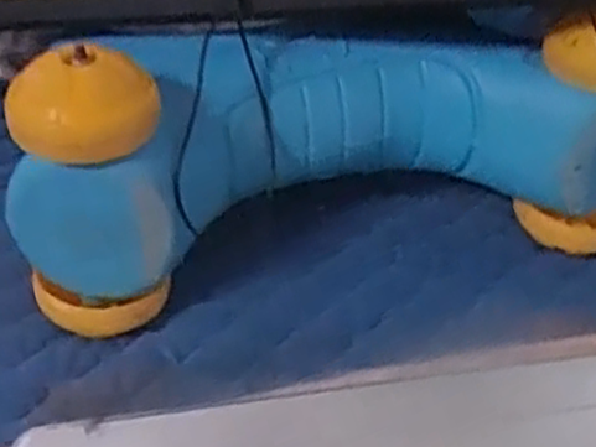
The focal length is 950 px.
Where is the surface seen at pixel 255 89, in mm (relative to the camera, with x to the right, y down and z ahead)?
(-33, -104, 734)

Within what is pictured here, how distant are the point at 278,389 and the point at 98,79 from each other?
25.8cm

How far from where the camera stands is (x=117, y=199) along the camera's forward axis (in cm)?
63.6

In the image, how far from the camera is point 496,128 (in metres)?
0.750

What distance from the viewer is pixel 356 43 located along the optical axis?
0.727 m

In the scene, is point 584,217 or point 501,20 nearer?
point 501,20

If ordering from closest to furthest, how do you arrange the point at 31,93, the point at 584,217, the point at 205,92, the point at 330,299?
the point at 31,93, the point at 205,92, the point at 330,299, the point at 584,217

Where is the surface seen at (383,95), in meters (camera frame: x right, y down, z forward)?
(0.068, -0.101, 0.746)

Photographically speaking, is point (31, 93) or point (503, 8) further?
point (503, 8)

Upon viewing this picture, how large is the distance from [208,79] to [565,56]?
0.266 meters

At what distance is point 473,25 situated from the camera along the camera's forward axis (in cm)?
71.1

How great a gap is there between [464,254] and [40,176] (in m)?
0.372

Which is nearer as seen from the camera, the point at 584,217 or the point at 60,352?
the point at 60,352

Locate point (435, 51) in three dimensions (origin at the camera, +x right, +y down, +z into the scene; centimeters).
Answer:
(10.7, -13.3, 73.2)

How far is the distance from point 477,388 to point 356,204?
0.724 feet

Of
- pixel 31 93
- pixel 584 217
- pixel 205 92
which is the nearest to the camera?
pixel 31 93

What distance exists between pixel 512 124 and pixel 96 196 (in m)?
0.330

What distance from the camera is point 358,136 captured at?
0.761 m

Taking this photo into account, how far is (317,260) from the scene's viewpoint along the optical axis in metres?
0.752

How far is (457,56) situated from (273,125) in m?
0.154

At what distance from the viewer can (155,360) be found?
68.3cm

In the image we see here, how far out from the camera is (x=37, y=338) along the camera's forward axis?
0.697 m

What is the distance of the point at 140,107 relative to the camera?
0.598 metres
